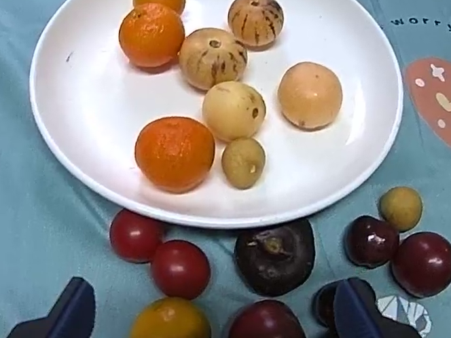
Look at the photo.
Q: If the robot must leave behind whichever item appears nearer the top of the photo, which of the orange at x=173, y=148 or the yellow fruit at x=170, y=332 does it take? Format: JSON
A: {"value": "the yellow fruit"}
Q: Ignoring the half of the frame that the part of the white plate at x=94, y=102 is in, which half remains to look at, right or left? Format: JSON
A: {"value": "right"}
